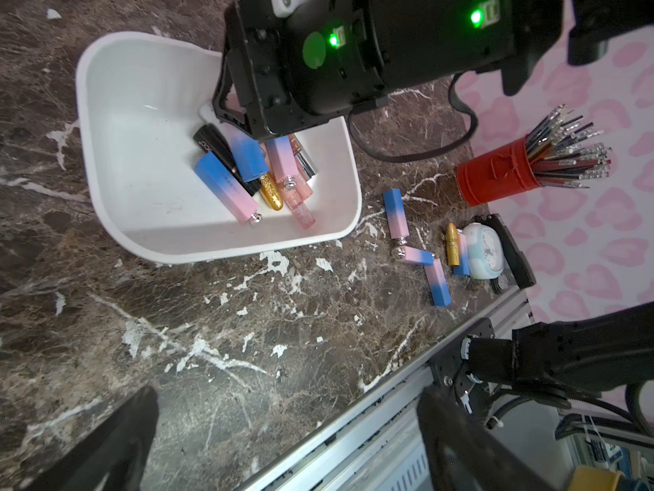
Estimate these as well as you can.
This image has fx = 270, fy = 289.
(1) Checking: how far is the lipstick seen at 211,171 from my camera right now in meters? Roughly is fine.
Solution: about 0.26m
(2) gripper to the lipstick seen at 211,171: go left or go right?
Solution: left
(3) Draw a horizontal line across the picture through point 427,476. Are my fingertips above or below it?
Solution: above
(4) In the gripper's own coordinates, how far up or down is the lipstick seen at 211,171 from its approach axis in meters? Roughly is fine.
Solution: up: 0.03m
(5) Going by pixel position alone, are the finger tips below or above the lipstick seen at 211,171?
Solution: below
